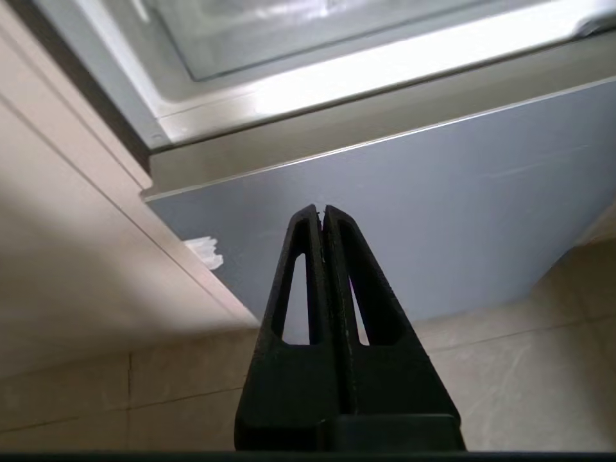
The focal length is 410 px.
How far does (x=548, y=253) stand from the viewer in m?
0.811

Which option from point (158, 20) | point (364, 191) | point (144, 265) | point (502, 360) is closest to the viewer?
point (158, 20)

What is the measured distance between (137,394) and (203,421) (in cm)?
21.6

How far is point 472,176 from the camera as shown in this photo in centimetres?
51.8

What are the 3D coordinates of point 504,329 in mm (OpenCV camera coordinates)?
(499, 251, 1077)

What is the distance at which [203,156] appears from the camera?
1.461 feet

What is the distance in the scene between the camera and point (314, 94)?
43.9 centimetres

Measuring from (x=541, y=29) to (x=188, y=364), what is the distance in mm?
1098

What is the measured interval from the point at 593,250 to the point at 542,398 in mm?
423

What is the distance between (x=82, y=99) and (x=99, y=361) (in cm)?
101.3

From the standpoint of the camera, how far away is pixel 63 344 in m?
1.018

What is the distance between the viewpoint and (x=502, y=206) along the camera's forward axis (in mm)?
602

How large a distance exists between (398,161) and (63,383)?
1199 mm

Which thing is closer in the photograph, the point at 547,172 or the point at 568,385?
the point at 547,172

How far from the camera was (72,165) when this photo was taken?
479mm

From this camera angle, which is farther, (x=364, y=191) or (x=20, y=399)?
(x=20, y=399)

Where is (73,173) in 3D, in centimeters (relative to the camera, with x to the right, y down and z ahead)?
(-28.9, -7.1, 49.3)

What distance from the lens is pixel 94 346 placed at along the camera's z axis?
1.070 metres

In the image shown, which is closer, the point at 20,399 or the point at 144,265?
the point at 144,265

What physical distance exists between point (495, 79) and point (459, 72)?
0.123 ft

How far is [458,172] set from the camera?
1.654ft

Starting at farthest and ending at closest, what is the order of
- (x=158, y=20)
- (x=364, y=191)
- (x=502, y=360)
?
1. (x=502, y=360)
2. (x=364, y=191)
3. (x=158, y=20)

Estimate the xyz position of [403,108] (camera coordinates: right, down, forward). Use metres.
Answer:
(0.098, -0.128, 0.435)
